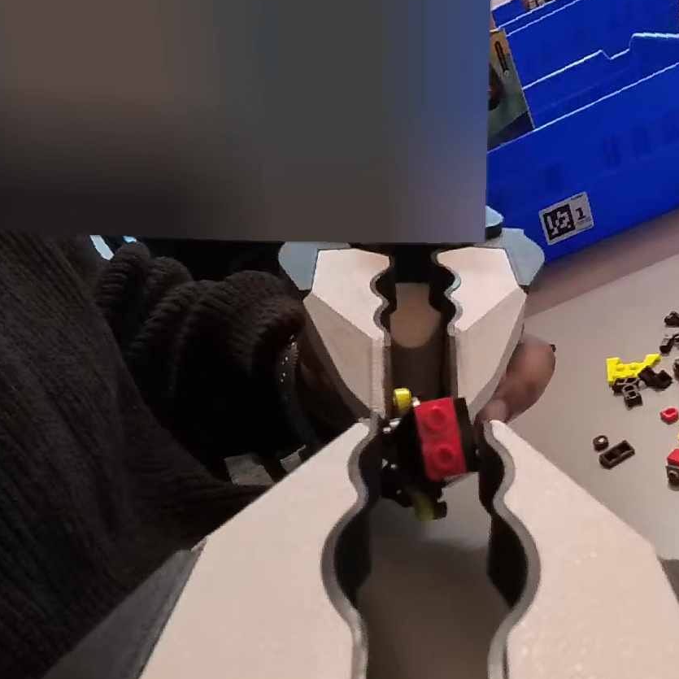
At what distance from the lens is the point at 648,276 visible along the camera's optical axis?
0.459 metres

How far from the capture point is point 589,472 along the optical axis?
30.6 centimetres

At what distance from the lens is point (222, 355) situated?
0.380 meters

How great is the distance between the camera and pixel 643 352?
37.7cm

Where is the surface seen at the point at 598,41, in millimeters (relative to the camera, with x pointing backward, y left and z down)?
(-915, -348, -373)

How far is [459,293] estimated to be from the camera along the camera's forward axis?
199mm

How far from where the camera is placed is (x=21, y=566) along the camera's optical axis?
0.197 metres

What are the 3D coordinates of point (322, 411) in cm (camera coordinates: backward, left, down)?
(-33.2, 0.6, 3.9)

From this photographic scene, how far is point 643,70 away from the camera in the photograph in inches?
26.46

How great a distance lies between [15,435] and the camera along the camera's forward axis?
21.7 cm

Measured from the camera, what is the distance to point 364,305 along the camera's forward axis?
19.7cm
